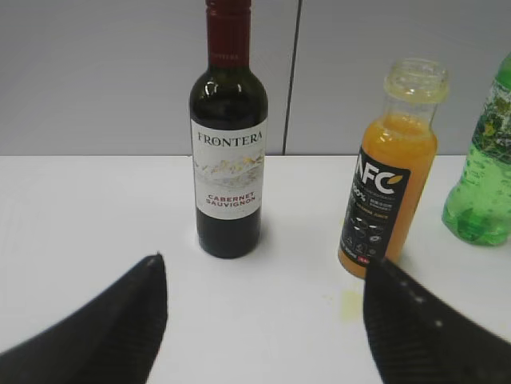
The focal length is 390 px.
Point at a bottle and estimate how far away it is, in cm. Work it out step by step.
Location: (227, 96)
Edges: (191, 129), (266, 129)
Apparent span = 266 - 191 = 75 px
Physical span ≈ 6.1 cm
Depth = focal length * physical span / apparent span = 390 * 6.1 / 75 = 31.7 cm
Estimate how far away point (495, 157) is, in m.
0.36
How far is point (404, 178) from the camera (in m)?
0.30
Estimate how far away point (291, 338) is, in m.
0.30
